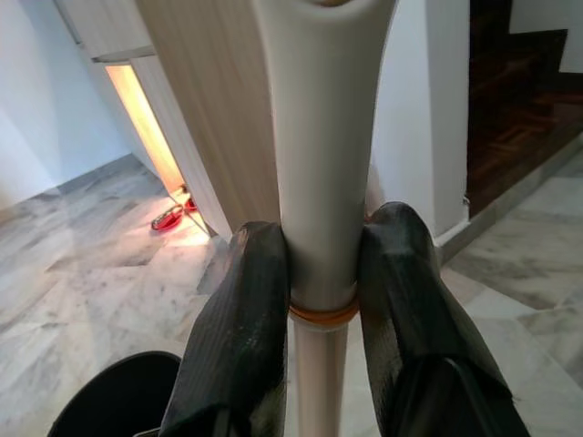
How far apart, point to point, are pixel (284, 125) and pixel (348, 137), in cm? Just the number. 1.3
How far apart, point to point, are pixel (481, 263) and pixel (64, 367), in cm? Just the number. 132.4
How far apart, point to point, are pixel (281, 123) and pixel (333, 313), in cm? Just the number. 5.4
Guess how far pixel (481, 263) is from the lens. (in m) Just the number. 1.083
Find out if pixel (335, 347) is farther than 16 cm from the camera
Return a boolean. false
